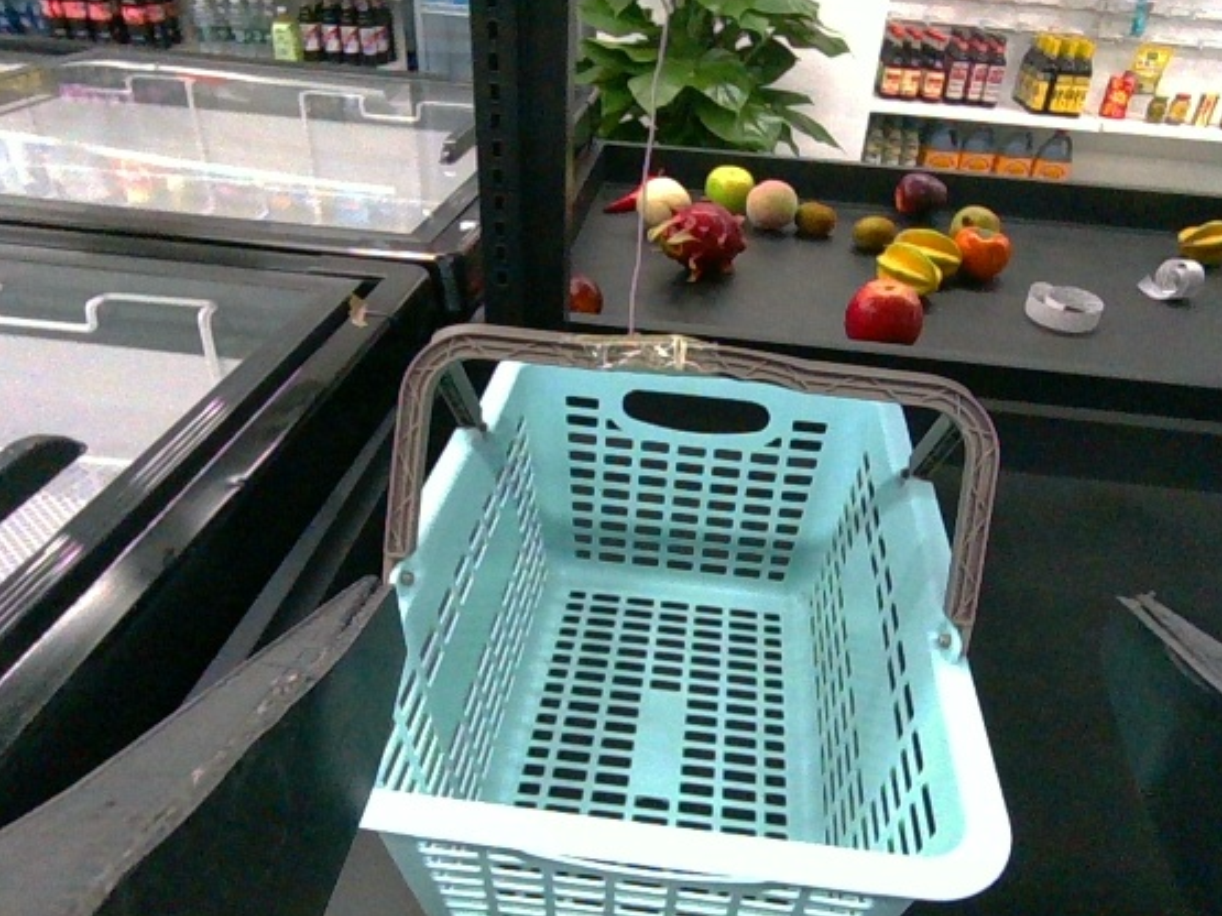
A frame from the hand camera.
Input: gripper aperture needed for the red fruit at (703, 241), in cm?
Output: Looks like 11.6 centimetres.
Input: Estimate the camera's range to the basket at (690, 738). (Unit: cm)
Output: Roughly 61.7 centimetres from the viewpoint.
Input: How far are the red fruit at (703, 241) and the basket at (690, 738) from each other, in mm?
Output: I get 801 millimetres.
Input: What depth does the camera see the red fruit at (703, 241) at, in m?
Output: Roughly 1.242 metres.
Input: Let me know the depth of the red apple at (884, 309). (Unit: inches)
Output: Around 43.4 inches.
